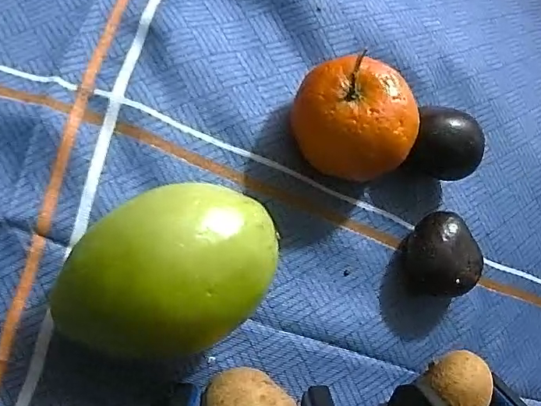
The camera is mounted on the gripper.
Sorting detections by x ascending, would the big green fruit seen at (179, 263) come after or before an object sitting exactly at the image centre?
[A] before
[B] after
A
Would a person facing the camera need to reach to their right to get the big green fruit seen at (179, 263)?
[A] yes
[B] no
A
